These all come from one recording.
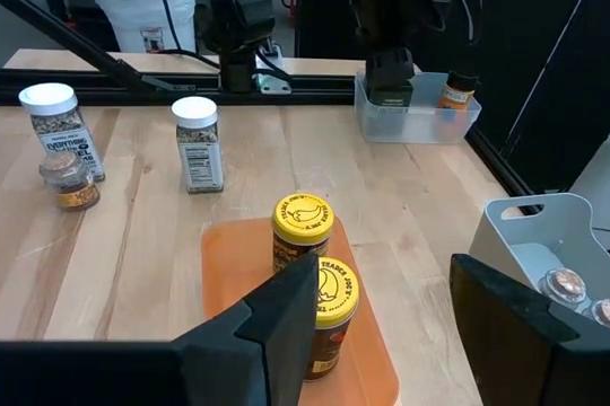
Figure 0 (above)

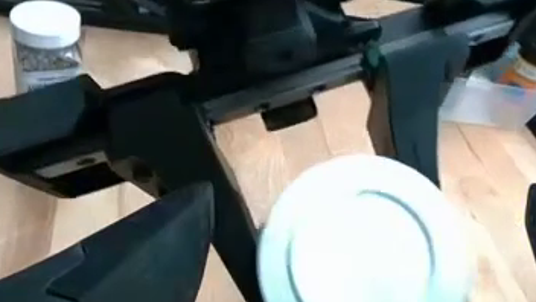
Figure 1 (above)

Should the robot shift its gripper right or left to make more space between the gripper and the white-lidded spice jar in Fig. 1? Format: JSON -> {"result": "right"}
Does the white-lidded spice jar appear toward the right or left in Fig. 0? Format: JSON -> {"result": "left"}
